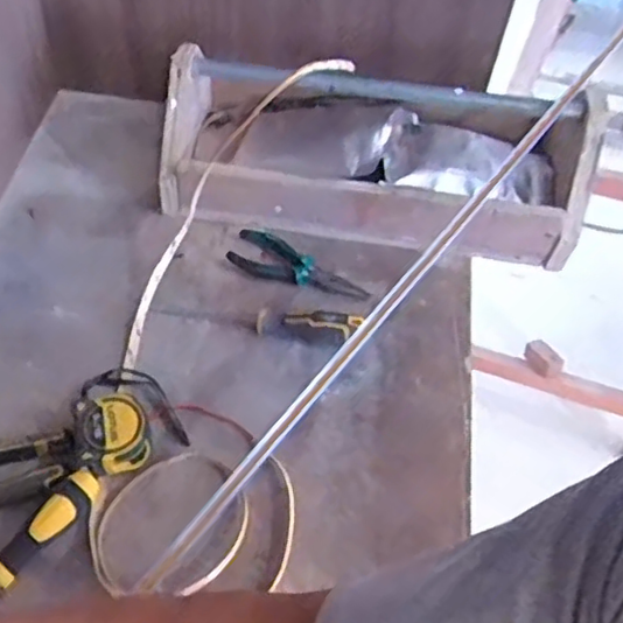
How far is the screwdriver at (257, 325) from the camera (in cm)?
74.1
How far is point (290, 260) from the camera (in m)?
0.786
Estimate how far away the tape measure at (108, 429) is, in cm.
66.6
